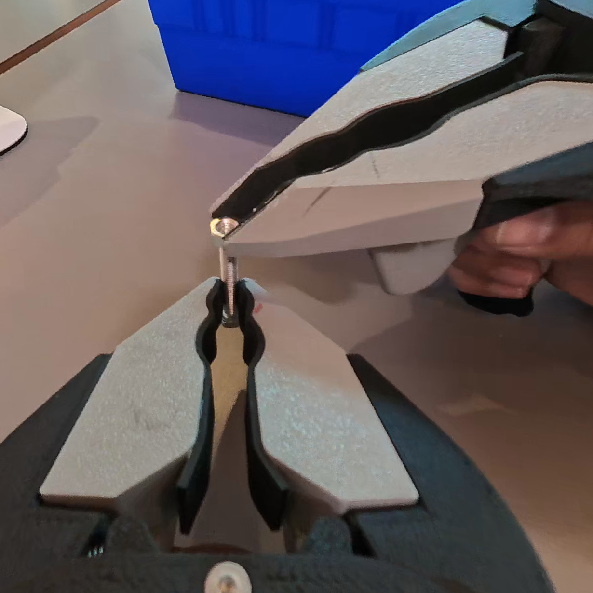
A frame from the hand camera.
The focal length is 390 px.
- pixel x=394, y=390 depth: 9 centimetres
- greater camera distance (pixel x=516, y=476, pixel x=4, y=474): pixel x=516, y=476
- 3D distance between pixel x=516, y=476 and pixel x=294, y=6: 27 centimetres
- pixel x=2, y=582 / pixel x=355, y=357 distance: 8 centimetres
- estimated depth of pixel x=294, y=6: 25 centimetres
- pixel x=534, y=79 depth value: 11 centimetres
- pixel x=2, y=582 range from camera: 4 centimetres
